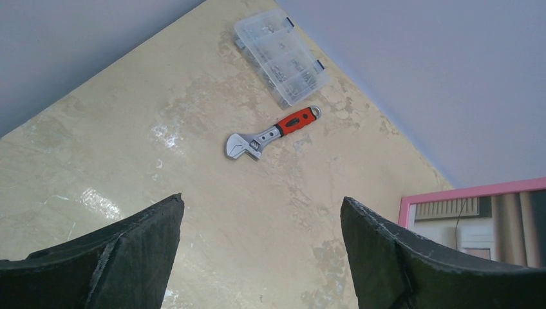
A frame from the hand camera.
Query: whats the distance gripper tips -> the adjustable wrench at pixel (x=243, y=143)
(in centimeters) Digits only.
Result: 36.6
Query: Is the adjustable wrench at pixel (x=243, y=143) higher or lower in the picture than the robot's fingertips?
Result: higher
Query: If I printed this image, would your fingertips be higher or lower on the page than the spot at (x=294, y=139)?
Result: lower
